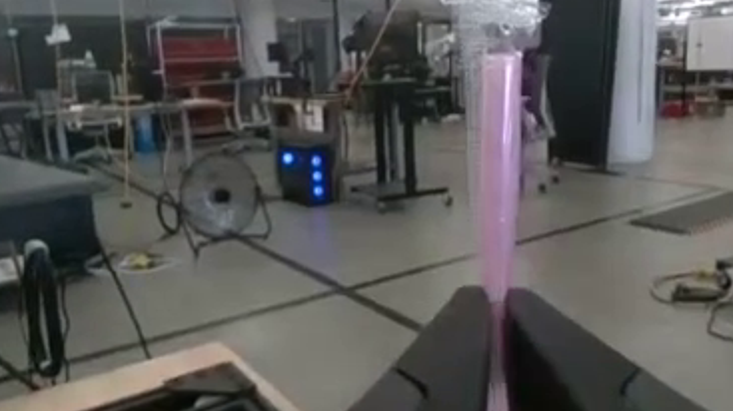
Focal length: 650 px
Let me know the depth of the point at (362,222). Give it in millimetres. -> 4485
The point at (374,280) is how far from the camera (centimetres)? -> 334.2
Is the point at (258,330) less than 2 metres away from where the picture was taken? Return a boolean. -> false
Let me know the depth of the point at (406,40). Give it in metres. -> 4.604
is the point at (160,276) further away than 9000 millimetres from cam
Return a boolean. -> false
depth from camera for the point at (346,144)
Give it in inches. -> 209.4
